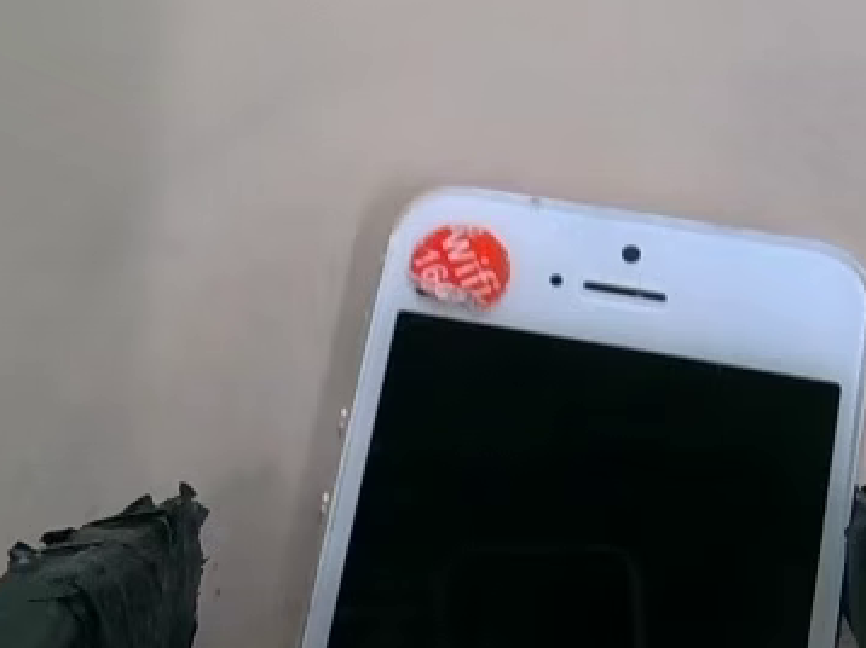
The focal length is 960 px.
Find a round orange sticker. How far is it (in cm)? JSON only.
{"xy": [463, 264], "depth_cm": 11.0}
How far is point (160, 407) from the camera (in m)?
0.115
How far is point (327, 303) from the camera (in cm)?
11.6
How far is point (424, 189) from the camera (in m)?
0.117
